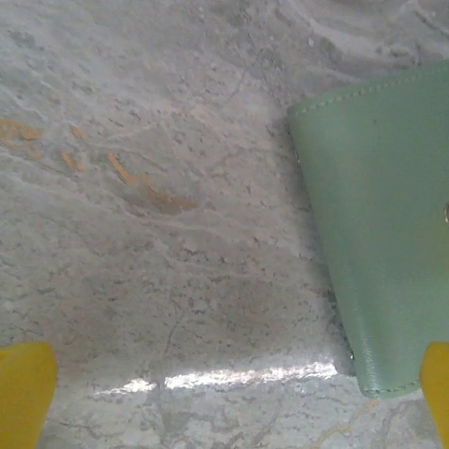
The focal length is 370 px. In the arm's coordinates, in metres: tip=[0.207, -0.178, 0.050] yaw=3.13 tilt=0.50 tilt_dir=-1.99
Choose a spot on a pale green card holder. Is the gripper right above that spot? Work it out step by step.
Pale green card holder: at (393, 150)
Going straight down, the gripper lands at: (215, 325)
Error right in the picture ≈ 0.058 m
Error up in the picture ≈ 0.061 m
Picture right, in the arm's axes = (cos(yaw), sin(yaw)) = (cos(3.13), sin(3.13)) = (-1.000, 0.012)
Picture up, in the arm's axes = (-sin(yaw), cos(yaw)) = (-0.012, -1.000)
Move = error right × picture right + error up × picture up = 0.058 × (-1.000, 0.012) + 0.061 × (-0.012, -1.000) = (-0.059, -0.060) m
New position = tip + move = (0.207, -0.178) + (-0.059, -0.060) = (0.148, -0.238) m
Distance to move = √((-0.059)² + (-0.060)²) = 0.084 m
Lined up (within 0.02 m)? 0.084 ≥ 0.02, so no
